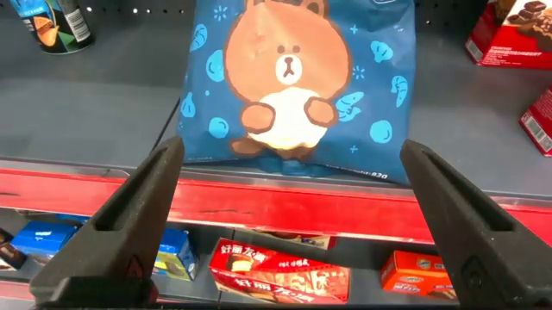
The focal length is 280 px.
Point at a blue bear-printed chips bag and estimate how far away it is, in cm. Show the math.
Location: (299, 81)
Opposite edges: (186, 76), (410, 91)
Apparent size = √((410 - 186)² + (91 - 76)²) = 225 px
Actual size ≈ 16.3 cm
Depth = focal length · actual size / apparent size = 280 · 16.3 / 225 = 20.3 cm
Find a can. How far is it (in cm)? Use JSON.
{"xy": [54, 21], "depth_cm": 35.2}
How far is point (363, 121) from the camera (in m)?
0.196
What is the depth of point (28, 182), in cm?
25.6
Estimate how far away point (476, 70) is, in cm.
34.2
